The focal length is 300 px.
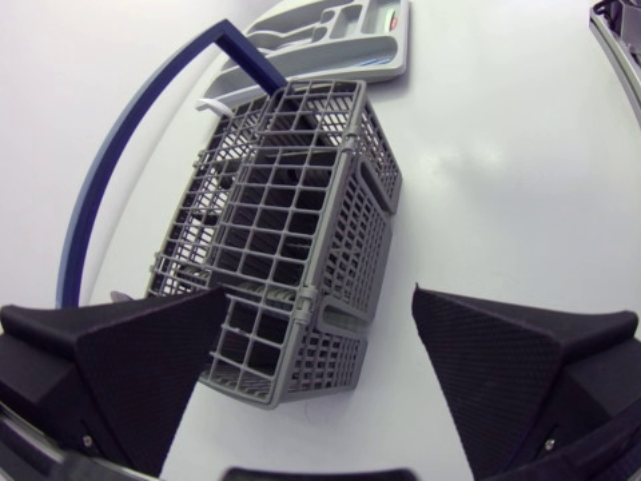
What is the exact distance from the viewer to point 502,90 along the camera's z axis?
267 millimetres

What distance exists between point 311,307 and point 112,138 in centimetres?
12.8

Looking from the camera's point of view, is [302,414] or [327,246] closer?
[327,246]

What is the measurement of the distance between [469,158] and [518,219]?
0.262ft

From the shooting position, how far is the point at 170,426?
0.065 meters

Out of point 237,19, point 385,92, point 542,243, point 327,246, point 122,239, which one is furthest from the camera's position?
point 237,19

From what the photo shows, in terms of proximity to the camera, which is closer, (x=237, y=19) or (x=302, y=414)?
(x=302, y=414)

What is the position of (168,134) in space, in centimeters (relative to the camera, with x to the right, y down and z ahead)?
(-35.5, -24.2, 61.1)

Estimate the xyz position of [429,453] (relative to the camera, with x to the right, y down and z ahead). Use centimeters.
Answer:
(8.3, 16.6, 18.1)

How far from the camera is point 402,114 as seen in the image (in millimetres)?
320

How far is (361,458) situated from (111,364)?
23.3cm

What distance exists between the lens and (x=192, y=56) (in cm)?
14.1

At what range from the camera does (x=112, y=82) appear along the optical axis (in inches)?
19.57

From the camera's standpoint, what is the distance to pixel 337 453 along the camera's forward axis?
0.693 ft

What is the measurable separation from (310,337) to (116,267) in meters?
0.513

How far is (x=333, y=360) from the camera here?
189 millimetres

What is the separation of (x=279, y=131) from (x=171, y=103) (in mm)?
630

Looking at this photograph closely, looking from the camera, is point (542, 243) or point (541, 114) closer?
point (542, 243)

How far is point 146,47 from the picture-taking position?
54.2 centimetres

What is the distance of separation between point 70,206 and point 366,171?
0.612 meters

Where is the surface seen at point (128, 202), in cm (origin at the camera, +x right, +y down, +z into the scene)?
(-42.9, -7.8, 57.7)

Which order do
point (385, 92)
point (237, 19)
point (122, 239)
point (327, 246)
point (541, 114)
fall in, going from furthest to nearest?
point (237, 19)
point (122, 239)
point (385, 92)
point (541, 114)
point (327, 246)

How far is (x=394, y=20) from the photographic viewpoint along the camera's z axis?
40.4 cm
